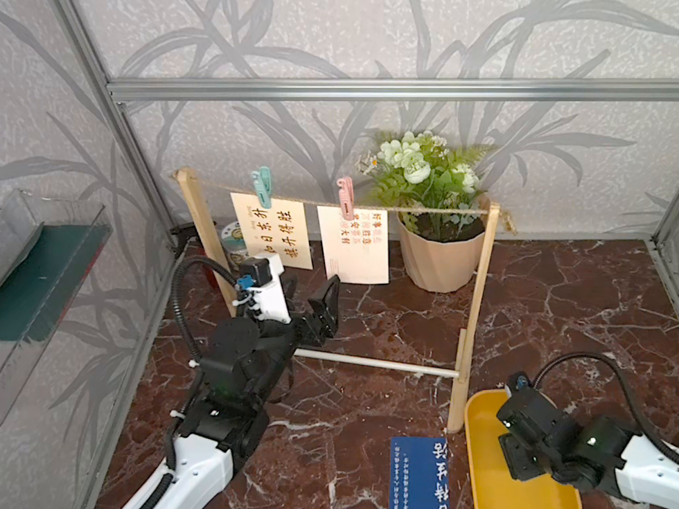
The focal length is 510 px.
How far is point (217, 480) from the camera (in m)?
0.549
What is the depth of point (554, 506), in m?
0.837
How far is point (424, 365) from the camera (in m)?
1.008
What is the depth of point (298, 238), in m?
0.735
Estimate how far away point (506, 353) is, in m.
1.027
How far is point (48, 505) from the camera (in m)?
0.832
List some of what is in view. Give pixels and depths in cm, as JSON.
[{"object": "blue postcard white text", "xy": [419, 467], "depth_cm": 87.9}, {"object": "pink clothespin", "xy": [347, 192], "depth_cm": 63.6}, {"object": "green clothespin", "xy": [263, 183], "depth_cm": 64.9}]
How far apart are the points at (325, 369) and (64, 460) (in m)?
0.468
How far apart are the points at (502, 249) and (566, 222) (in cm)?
18.8
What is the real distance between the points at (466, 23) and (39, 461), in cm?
101.6
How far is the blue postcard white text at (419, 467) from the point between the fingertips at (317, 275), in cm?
38.6
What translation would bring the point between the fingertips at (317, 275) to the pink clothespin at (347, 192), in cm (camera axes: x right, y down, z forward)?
5.4, -10.2, -11.2
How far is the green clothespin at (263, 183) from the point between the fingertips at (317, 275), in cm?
16.2
